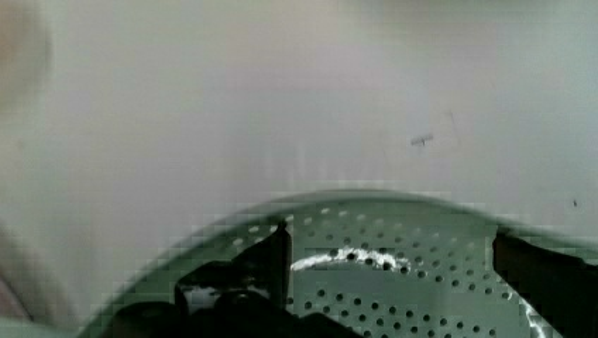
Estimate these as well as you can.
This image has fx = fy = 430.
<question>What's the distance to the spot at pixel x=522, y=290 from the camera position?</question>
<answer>approximately 15.2 cm</answer>
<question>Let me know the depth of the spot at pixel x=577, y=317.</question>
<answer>approximately 12.0 cm</answer>
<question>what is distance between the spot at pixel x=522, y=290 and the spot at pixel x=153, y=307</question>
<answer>approximately 12.2 cm</answer>
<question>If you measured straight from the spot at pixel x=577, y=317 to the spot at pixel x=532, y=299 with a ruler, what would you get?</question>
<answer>approximately 2.6 cm</answer>
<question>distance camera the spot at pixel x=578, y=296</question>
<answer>approximately 12.0 cm</answer>
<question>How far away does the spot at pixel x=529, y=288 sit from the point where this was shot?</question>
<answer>approximately 14.7 cm</answer>
